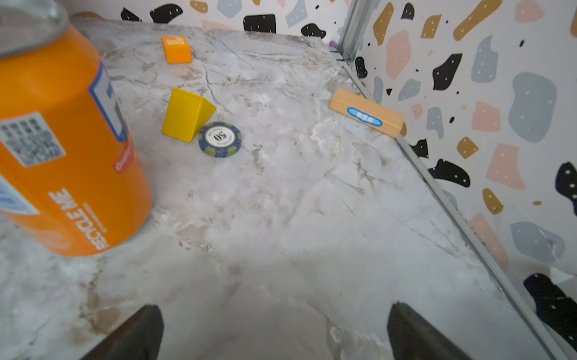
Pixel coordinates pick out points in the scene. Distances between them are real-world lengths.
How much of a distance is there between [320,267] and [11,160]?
0.167m

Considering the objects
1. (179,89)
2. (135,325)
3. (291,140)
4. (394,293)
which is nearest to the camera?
(135,325)

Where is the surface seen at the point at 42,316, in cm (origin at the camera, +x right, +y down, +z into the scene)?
(-13.3, 6.9, 12.3)

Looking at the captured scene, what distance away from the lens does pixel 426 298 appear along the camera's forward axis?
178 mm

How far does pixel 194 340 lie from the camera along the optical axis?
13.3 cm

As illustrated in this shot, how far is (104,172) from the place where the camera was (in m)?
0.108

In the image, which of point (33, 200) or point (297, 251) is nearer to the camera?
point (33, 200)

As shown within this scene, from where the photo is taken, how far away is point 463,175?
287mm

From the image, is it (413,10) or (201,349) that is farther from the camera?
(413,10)

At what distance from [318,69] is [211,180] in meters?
0.248

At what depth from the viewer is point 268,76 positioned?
0.320 meters

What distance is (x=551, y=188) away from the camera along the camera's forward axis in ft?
0.708

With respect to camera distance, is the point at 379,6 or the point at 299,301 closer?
the point at 299,301

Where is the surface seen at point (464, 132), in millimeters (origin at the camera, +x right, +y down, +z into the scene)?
(198, -50, 282)

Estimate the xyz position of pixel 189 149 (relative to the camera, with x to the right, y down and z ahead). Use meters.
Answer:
(-0.091, -0.027, 0.215)

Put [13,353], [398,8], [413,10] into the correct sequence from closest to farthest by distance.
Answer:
[13,353] → [413,10] → [398,8]

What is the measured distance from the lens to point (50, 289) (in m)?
0.131

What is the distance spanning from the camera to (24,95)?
0.242ft

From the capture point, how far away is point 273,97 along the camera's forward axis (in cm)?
29.3

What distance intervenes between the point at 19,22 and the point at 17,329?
138 mm

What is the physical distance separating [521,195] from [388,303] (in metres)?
0.175

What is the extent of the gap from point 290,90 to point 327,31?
21.5 cm

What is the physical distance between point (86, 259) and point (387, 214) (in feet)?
0.748
